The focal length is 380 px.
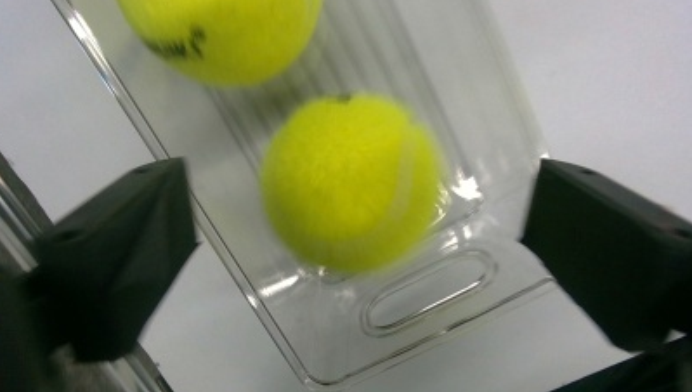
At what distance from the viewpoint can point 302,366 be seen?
0.208 metres

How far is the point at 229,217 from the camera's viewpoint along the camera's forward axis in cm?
18.7

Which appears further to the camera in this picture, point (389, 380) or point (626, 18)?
point (389, 380)

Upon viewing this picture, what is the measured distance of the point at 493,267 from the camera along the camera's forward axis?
19.8 cm

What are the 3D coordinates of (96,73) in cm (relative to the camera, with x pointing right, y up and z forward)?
(-11.4, 5.6, 17.0)

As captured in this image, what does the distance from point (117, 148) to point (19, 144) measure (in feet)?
0.148

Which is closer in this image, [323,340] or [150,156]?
[150,156]

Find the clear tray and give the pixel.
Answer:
[427, 311]

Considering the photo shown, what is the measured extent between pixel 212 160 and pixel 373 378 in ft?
0.486

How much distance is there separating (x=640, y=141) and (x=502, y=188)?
71 mm

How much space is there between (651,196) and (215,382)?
0.828 ft

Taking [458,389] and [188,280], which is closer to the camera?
[188,280]

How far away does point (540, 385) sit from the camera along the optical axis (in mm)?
217

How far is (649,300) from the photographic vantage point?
0.211 ft

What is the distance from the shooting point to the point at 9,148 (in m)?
0.176

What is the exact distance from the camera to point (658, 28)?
174mm

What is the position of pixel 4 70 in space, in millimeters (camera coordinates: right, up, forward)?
(-154, 57, 168)

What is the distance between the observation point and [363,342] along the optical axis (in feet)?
0.676
